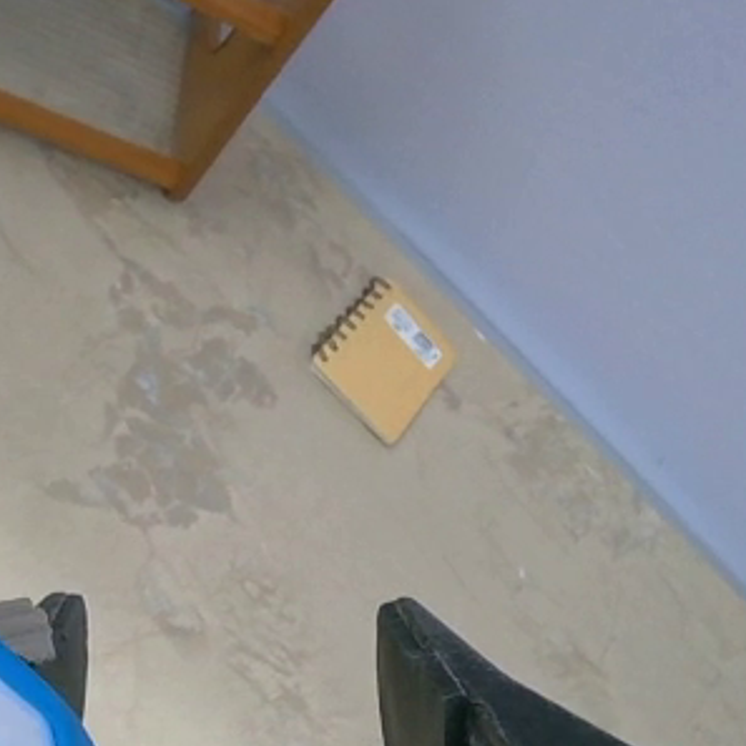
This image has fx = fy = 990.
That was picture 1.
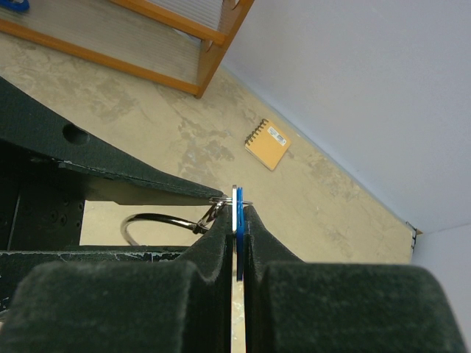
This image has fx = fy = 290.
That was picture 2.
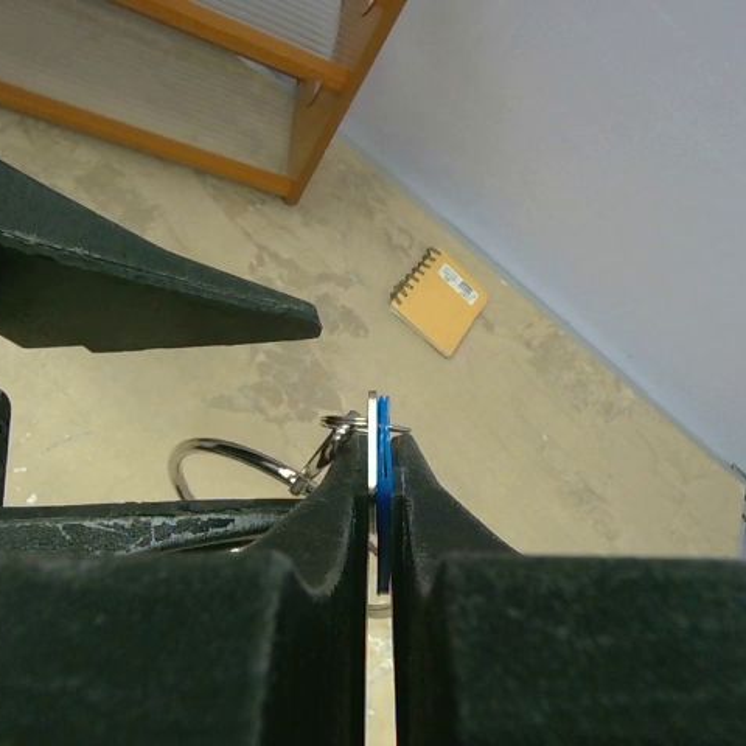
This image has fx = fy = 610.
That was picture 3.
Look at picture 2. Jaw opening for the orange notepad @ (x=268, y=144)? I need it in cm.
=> Approx. 8.4 cm.
